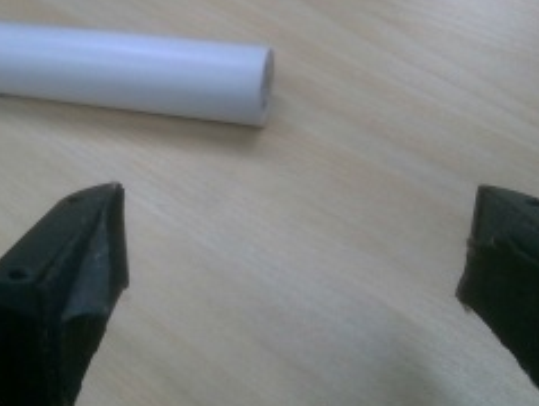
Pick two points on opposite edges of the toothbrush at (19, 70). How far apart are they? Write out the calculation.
Actual size ~ 2.5 cm
Edges: (17, 95), (24, 25)
Size in pixels = sqrt((24 - 17)**2 + (95 - 25)**2) = 70 px
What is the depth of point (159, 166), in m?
0.163
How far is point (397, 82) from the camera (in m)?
0.175
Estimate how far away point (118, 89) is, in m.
0.164
